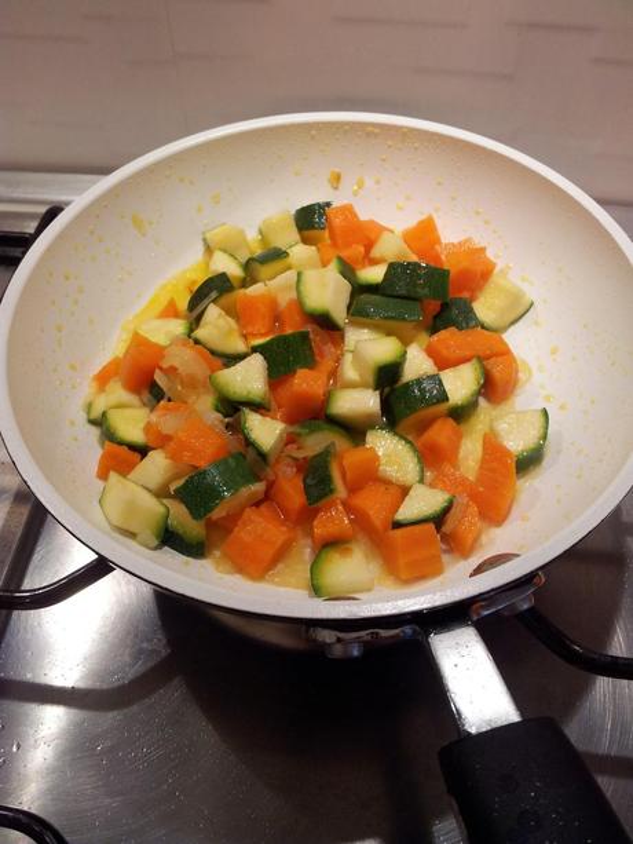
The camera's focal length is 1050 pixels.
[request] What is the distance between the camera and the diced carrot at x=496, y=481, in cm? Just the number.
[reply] 41.6
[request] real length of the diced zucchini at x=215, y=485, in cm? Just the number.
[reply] 2.8
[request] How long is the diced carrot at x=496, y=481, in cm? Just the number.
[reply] 3.4
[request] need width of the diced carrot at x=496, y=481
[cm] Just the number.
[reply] 1.6
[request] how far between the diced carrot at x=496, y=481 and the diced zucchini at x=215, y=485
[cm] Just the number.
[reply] 11.1
